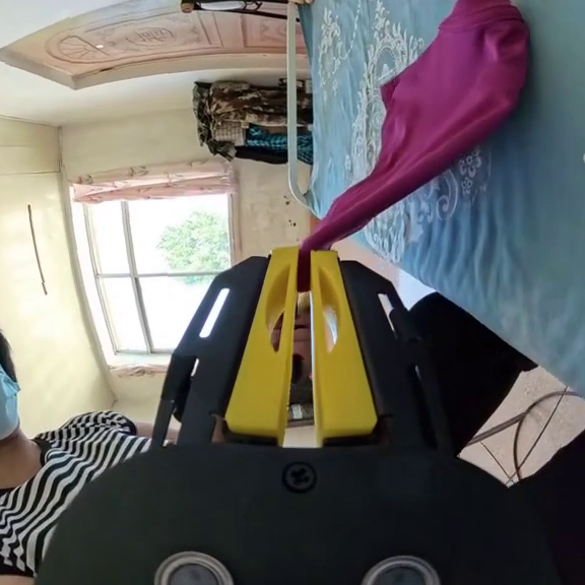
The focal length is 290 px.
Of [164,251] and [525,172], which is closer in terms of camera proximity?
[525,172]

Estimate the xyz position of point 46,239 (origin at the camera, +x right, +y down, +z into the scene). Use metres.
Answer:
(-2.887, -0.525, 2.561)

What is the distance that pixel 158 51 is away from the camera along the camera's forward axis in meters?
1.379

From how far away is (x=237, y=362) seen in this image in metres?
0.076

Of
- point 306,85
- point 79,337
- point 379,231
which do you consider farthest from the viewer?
point 79,337

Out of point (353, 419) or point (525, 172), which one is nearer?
point (353, 419)

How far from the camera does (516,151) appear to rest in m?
0.185

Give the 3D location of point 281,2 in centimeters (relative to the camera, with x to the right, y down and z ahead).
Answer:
(-5.1, -119.7, 79.5)

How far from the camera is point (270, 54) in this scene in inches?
63.73

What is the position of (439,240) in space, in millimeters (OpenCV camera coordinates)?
(185, -62, 326)

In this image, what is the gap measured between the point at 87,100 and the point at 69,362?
3057mm

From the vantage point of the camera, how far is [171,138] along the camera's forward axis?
2.671 metres

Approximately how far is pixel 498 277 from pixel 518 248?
1.47 inches

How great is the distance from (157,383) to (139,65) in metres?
3.842

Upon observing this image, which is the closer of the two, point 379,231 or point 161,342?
point 379,231

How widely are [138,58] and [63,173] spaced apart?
2.141 m

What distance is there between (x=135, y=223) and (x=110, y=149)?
96.3 centimetres

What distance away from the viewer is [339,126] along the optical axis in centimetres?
68.1

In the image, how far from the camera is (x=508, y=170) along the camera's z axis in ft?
0.655

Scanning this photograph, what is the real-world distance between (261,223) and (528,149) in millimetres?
3167

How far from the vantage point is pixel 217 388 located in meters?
0.070

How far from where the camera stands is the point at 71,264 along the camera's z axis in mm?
3098

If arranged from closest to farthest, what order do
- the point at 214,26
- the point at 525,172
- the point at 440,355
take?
the point at 525,172
the point at 440,355
the point at 214,26
